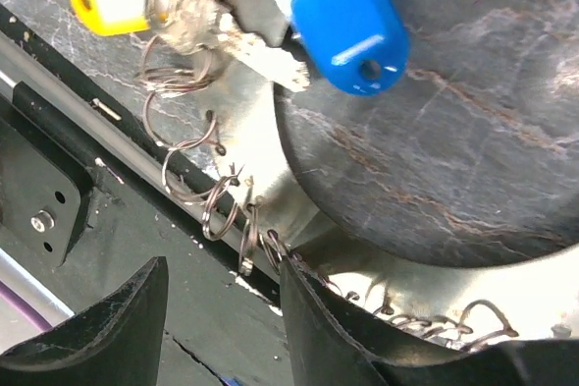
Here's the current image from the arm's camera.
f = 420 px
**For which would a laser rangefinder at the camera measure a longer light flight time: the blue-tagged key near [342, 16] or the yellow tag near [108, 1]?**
the yellow tag

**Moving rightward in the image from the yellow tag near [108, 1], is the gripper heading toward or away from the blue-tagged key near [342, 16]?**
toward

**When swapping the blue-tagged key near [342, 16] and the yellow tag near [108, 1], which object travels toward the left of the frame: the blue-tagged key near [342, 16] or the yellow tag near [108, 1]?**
the blue-tagged key

